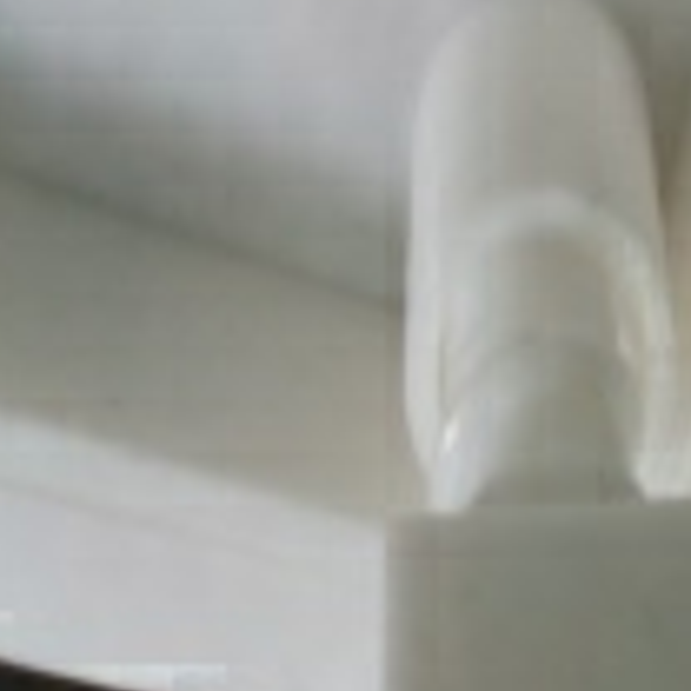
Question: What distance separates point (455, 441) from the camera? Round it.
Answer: approx. 9 centimeters

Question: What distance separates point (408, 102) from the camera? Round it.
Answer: approx. 14 centimeters

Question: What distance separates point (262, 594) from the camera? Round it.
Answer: approx. 14 centimeters

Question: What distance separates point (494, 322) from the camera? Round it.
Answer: approx. 10 centimeters

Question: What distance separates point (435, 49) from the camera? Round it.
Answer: approx. 14 centimeters

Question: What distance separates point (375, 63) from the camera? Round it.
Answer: approx. 14 centimeters

